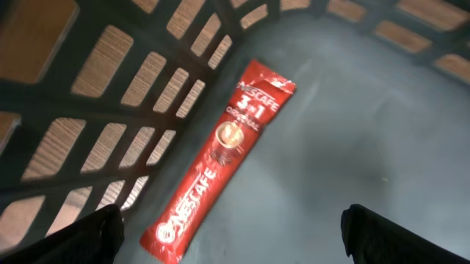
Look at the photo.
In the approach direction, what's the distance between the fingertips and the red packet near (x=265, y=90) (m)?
0.080
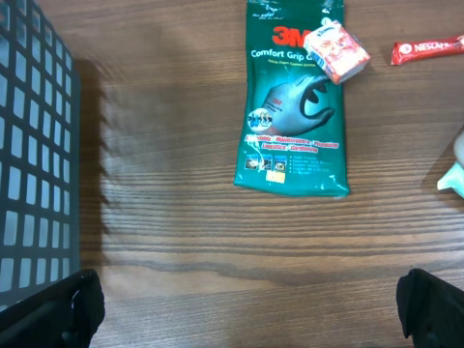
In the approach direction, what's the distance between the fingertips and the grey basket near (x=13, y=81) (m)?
0.201
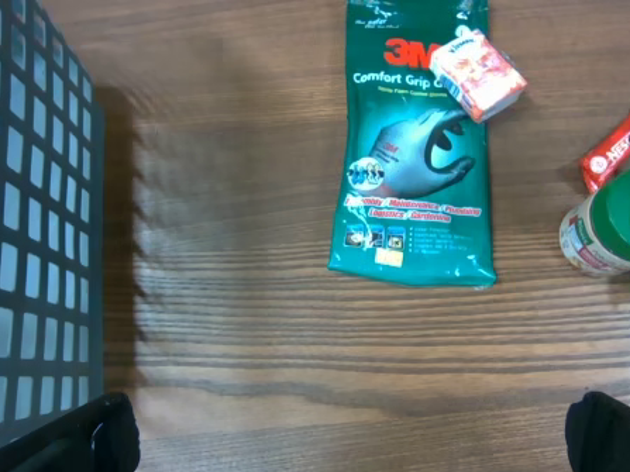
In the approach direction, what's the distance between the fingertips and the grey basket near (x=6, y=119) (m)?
0.201
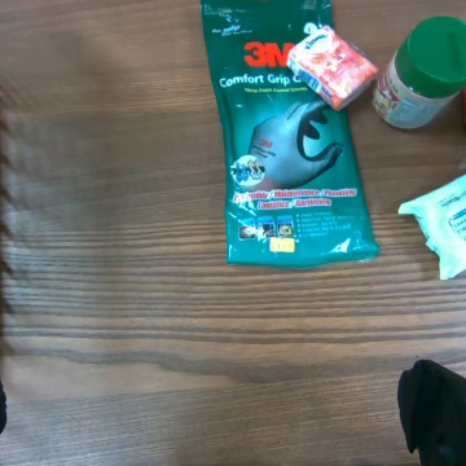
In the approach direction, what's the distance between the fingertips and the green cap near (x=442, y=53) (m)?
0.308
